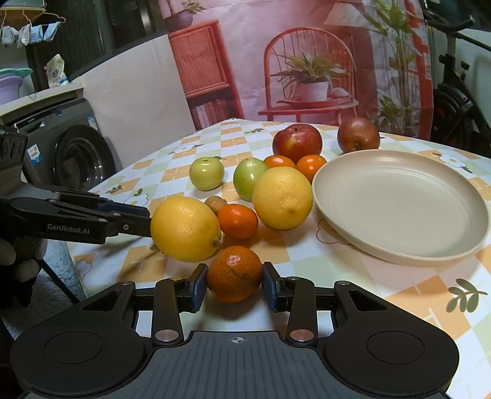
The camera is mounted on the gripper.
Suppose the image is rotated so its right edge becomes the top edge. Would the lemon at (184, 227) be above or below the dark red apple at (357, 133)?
below
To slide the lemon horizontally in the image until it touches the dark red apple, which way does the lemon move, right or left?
right
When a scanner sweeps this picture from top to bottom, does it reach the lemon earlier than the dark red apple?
no
